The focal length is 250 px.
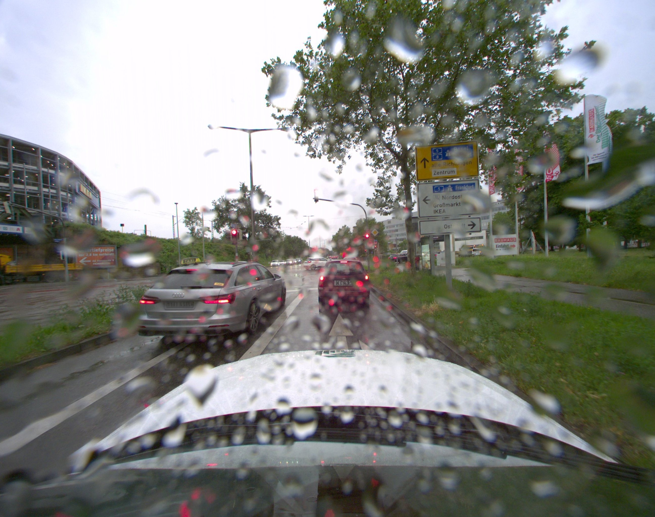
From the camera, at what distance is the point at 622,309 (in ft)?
18.2

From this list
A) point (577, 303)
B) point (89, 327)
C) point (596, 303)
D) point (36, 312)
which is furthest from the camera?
point (36, 312)

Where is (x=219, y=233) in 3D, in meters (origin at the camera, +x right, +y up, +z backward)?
(-28.08, 5.90, -61.44)

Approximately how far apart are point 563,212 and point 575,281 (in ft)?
128

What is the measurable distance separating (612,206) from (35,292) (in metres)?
31.4

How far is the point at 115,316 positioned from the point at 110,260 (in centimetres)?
3503

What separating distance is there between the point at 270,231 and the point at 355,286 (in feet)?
215

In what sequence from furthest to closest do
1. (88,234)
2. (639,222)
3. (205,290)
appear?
1. (88,234)
2. (639,222)
3. (205,290)

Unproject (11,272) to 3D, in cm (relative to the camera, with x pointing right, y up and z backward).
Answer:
(-3016, -142, -2307)

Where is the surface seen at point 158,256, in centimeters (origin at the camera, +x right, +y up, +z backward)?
(-2535, 13, -3587)

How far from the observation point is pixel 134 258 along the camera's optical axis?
32797 millimetres

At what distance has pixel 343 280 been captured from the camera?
7.47 meters

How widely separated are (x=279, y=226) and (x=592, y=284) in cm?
6332

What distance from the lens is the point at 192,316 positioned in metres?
4.08

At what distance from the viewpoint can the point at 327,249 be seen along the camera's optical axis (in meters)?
7.52

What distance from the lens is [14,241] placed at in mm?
28054

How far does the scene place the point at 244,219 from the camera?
6532 centimetres

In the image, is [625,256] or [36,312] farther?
[625,256]

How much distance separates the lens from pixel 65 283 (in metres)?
23.2

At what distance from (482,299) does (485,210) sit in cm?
272

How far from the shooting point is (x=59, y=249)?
28.9 metres

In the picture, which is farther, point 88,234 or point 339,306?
point 88,234

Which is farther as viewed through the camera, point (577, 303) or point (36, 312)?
point (36, 312)
